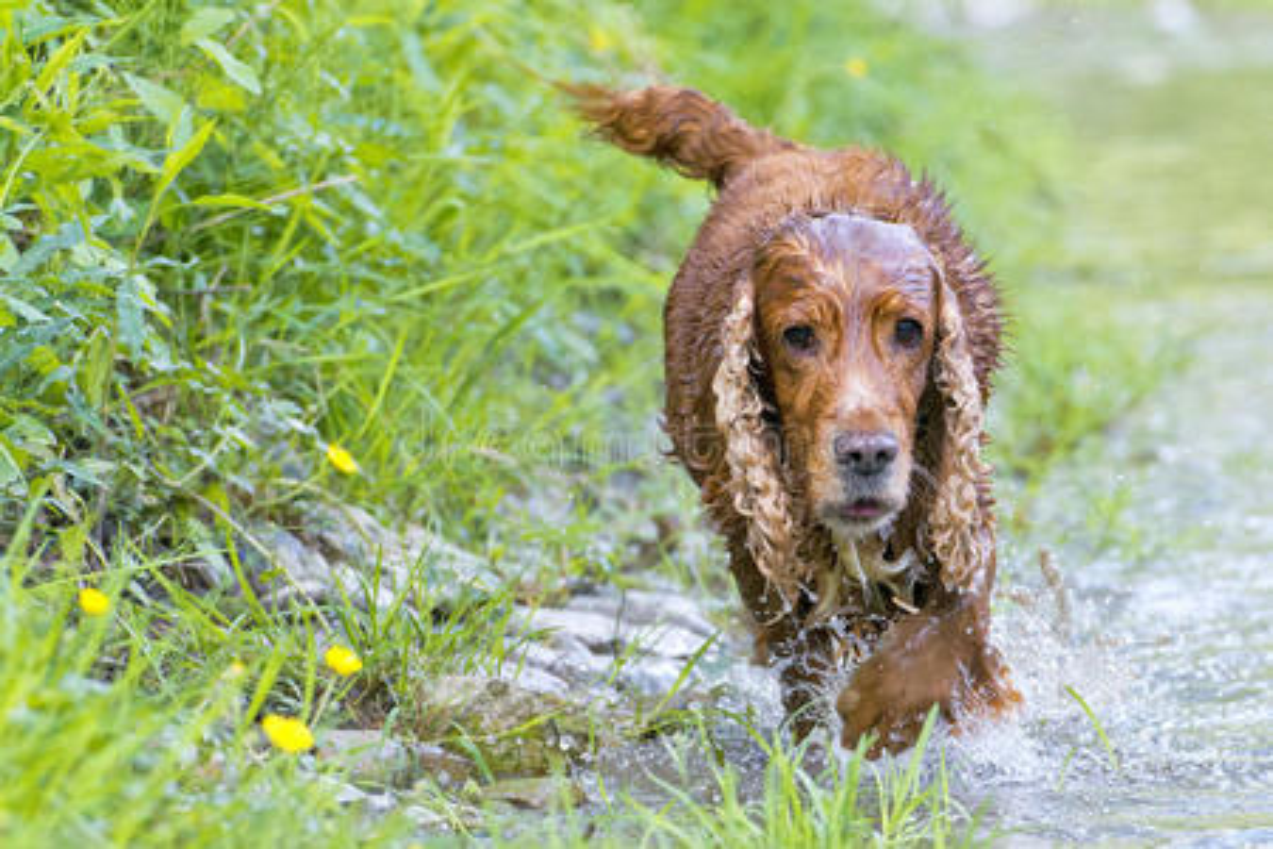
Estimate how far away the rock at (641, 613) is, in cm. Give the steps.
Endpoints: (565, 605), (717, 631)
True size: about 35.4 cm
Size in the image = sqrt((717 - 565)^2 + (631 - 605)^2) = 154 px
Focal length: about 3780 px
Distance from the camera = focal length * true size / size in the image = 3780 * 35.4 / 154 = 868.9 cm
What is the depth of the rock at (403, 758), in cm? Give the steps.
Endpoints: (314, 752), (471, 767)
True size: about 26.6 cm
Size in the image = sqrt((471 - 314)^2 + (767 - 752)^2) = 158 px
Distance from the camera = focal length * true size / size in the image = 3780 * 26.6 / 158 = 636.4 cm
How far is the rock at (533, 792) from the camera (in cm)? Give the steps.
Endpoints: (481, 793), (585, 793)
True size: about 17.5 cm
Size in the image = 585 - 481 = 104 px
Distance from the camera = focal length * true size / size in the image = 3780 * 17.5 / 104 = 636.1 cm
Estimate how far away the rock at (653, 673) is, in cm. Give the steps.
Endpoints: (620, 674), (694, 678)
True size: about 15.3 cm
Size in the image = sqrt((694 - 620)^2 + (678 - 674)^2) = 74 px
Distance from the camera = focal length * true size / size in the image = 3780 * 15.3 / 74 = 781.5 cm
